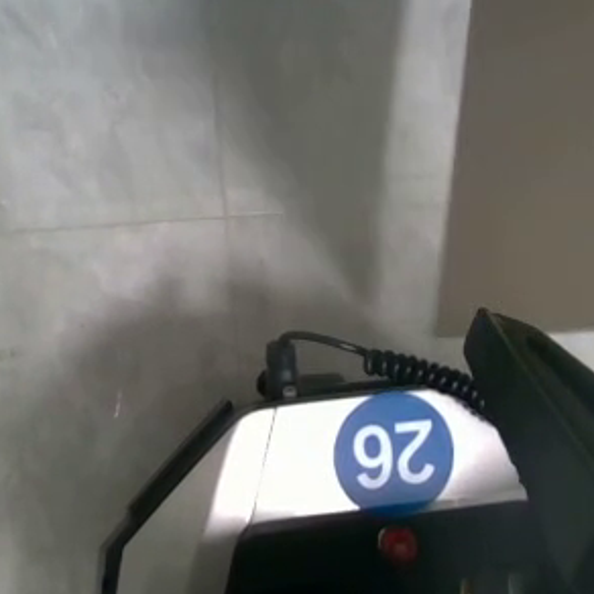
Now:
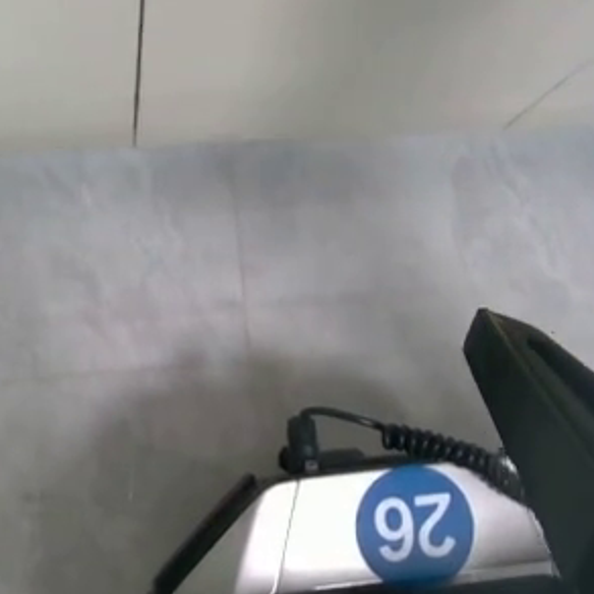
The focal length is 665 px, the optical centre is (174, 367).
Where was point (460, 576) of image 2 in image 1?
[438, 503]
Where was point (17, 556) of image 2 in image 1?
out of view
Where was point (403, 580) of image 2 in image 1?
[380, 508]
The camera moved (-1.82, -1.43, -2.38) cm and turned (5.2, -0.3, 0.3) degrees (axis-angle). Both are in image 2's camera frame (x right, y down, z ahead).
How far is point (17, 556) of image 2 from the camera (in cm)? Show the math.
In image 1: out of view, so can't triangulate
Depth by eye: about 72.9 cm
